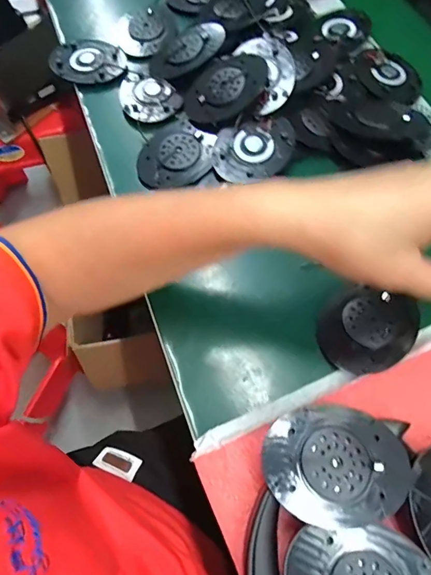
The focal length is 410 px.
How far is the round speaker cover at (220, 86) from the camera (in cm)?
39.9
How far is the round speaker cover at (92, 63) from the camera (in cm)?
45.2
